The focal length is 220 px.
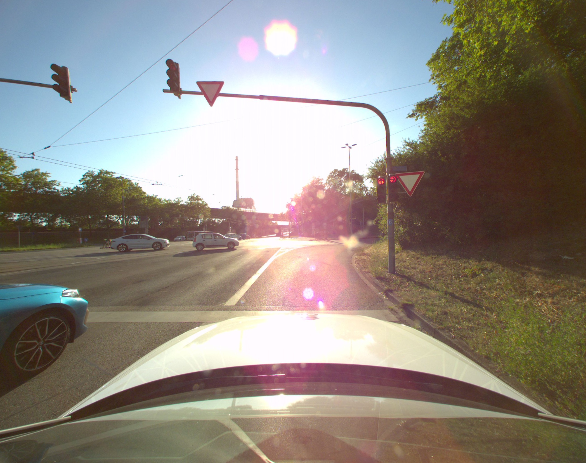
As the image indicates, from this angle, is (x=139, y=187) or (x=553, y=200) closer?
(x=553, y=200)

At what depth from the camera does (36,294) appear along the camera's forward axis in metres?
2.44

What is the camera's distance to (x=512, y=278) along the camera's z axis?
4596mm

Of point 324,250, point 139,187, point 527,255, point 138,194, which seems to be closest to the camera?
point 527,255

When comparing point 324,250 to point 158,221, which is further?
point 158,221

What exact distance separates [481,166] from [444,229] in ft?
7.60

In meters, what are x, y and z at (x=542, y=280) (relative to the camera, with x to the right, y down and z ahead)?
(4.61, 0.93, 4.11)

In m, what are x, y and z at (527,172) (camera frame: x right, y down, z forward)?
(6.90, -1.70, 6.58)

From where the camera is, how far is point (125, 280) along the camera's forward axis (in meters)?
7.12

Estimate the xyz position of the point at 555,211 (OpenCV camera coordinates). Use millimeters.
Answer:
(7020, -514, 5968)

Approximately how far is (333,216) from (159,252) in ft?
186

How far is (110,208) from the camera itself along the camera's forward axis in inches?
2116

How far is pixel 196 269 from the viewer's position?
910cm

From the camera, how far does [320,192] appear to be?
75897 mm

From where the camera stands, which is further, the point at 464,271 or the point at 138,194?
the point at 138,194

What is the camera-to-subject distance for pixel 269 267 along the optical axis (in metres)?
9.18

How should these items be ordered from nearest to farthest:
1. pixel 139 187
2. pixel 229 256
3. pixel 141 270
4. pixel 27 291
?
1. pixel 27 291
2. pixel 141 270
3. pixel 229 256
4. pixel 139 187

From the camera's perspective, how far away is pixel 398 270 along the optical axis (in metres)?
7.22

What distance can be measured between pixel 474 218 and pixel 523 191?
1.51 meters

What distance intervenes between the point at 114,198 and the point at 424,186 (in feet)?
226

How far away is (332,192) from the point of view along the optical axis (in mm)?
72194

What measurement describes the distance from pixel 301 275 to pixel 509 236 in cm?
624

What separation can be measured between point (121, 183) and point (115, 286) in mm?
65171
